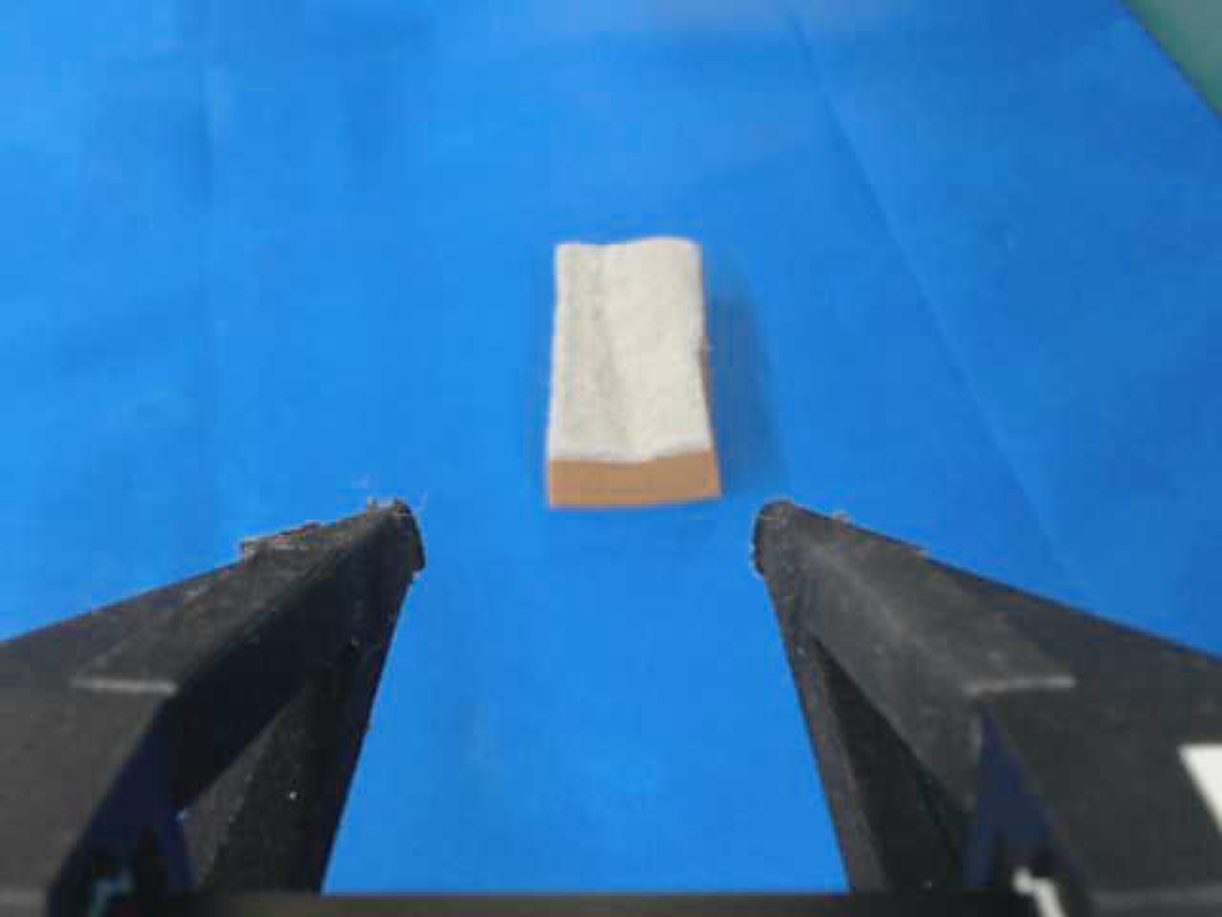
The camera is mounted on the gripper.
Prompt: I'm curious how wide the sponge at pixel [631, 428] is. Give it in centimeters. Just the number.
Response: 5.4

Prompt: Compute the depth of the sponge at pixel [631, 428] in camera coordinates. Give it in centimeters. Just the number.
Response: 41.2

